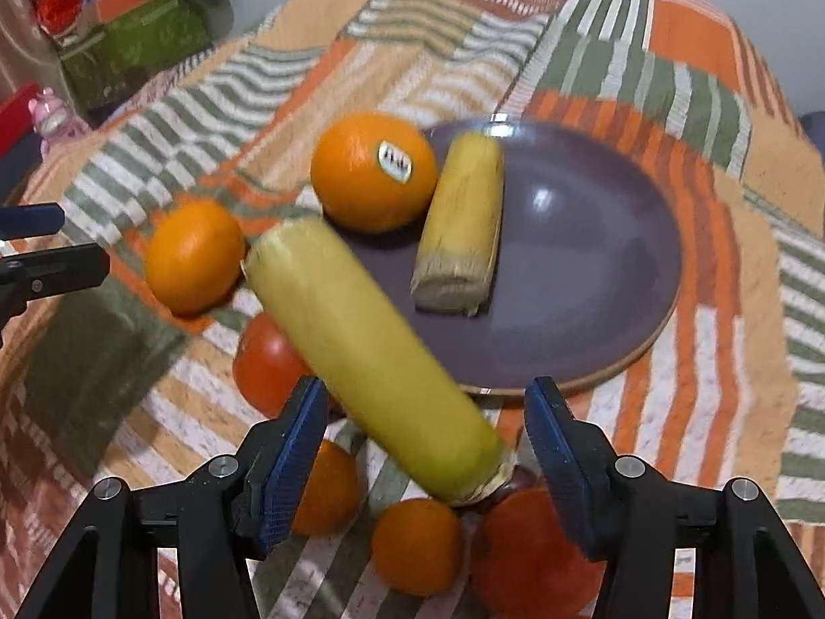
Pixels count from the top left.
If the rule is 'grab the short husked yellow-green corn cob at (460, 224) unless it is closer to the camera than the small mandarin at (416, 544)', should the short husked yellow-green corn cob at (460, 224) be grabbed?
yes
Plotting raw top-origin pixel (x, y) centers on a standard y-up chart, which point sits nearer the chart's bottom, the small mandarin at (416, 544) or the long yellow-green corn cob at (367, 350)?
the long yellow-green corn cob
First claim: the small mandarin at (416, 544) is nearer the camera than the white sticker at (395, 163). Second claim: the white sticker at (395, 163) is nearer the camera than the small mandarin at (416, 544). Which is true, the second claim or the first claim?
the first claim
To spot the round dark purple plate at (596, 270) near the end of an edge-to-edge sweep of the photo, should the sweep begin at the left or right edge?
left
